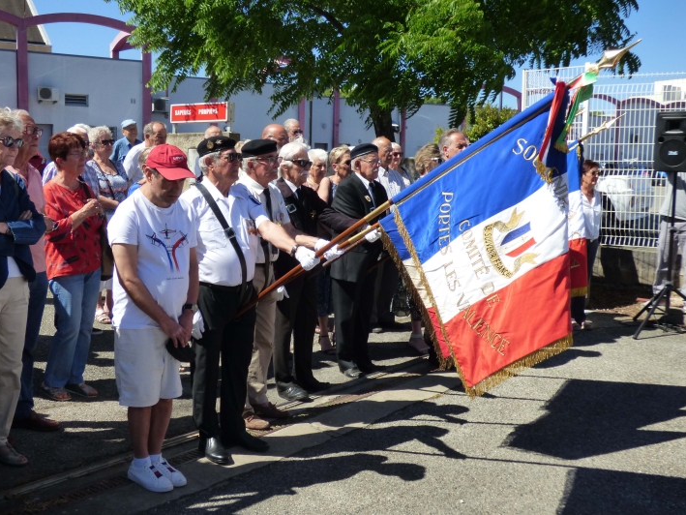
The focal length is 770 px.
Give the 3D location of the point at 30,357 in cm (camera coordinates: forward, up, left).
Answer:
(521, -68, 212)

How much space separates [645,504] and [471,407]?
1.83 m

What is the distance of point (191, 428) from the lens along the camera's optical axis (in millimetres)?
5365

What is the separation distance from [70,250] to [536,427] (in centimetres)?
363

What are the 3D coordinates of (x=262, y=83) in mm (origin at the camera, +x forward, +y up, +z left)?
(11255, 2537, 1173)

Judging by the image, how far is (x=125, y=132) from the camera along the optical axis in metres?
10.8

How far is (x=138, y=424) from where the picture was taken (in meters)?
4.17

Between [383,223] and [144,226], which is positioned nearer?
[144,226]

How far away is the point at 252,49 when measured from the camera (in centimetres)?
1018

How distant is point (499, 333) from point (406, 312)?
4.49 m

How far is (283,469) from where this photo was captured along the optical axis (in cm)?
468

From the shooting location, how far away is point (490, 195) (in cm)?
494

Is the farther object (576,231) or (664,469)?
(576,231)

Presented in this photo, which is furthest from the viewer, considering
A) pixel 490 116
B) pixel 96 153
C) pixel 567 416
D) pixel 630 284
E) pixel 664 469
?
pixel 490 116

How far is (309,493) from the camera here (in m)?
4.35

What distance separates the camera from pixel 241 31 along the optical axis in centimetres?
1011

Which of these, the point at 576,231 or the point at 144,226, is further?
the point at 576,231

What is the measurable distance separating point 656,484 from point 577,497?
1.89 ft

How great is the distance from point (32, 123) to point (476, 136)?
1720 cm

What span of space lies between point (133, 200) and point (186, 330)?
2.49 ft

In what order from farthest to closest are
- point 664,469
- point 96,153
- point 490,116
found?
point 490,116 > point 96,153 > point 664,469

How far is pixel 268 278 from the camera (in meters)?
5.29

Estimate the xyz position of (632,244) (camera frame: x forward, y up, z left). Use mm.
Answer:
(11298, 191, -4222)
